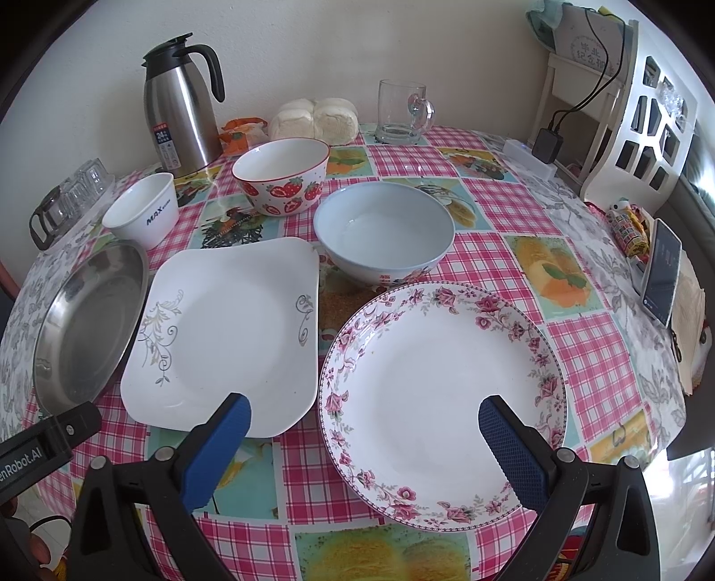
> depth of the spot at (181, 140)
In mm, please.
321 millimeters
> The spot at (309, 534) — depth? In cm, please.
13.4 centimeters
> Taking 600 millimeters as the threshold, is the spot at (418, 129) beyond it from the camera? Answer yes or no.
No
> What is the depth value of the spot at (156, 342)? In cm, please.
19.1 centimeters
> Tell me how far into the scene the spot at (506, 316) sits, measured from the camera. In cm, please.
20.2 centimeters
